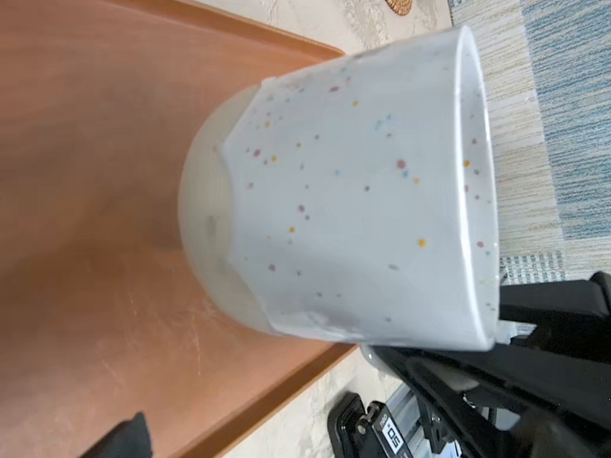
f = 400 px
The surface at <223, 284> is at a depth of 13 cm.
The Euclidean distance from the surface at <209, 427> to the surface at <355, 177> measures 17 cm.
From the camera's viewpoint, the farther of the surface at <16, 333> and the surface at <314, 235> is the surface at <16, 333>.
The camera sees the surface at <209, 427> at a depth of 21 cm.
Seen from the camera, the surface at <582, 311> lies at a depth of 14 cm.
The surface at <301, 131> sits 10 cm from the camera.
